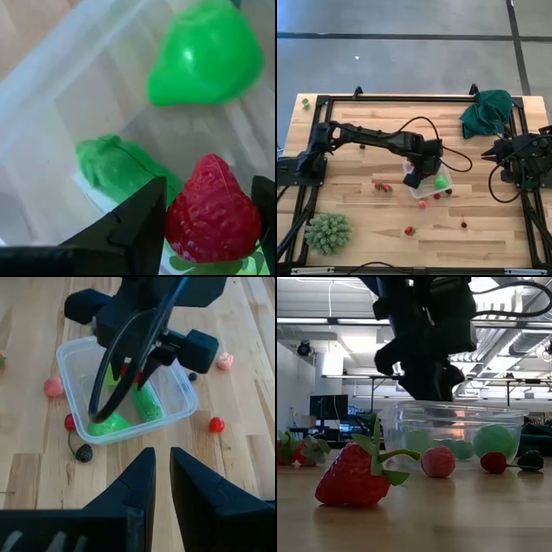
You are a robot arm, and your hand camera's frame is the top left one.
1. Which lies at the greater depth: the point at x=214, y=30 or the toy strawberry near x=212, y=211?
The point at x=214, y=30.
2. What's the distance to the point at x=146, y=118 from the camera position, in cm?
16.8cm.
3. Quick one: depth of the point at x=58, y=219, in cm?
17.5cm.
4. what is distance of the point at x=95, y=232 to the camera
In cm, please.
6.5cm.
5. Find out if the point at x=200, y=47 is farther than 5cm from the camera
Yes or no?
Yes.
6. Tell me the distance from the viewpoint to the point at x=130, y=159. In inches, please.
5.4in.
